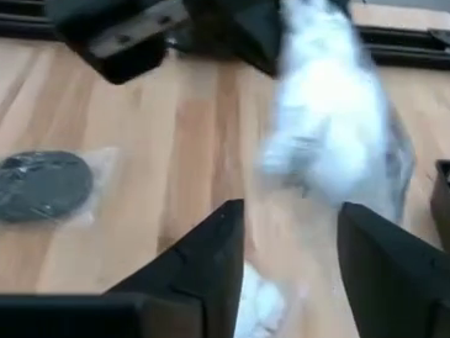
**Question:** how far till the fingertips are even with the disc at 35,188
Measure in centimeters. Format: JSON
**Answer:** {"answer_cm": 21.3}

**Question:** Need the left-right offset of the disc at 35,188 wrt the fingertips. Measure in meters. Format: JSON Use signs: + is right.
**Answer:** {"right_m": -0.202}

